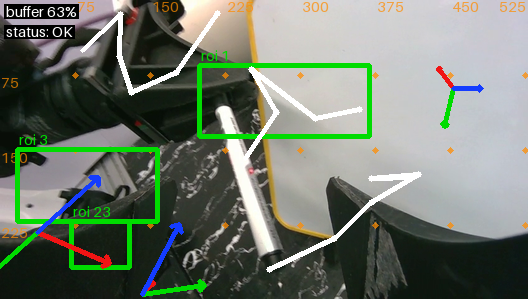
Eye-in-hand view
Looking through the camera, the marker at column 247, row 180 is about 13 cm away.
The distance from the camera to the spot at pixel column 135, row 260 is 10 cm.
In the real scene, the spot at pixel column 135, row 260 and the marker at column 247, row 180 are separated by 6 cm, point to point.
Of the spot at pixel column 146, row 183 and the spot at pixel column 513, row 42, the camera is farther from the spot at pixel column 146, row 183.
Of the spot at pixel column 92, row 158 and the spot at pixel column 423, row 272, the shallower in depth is the spot at pixel column 423, row 272.
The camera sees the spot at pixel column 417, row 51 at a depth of 20 cm.
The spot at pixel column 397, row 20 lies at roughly 20 cm from the camera.
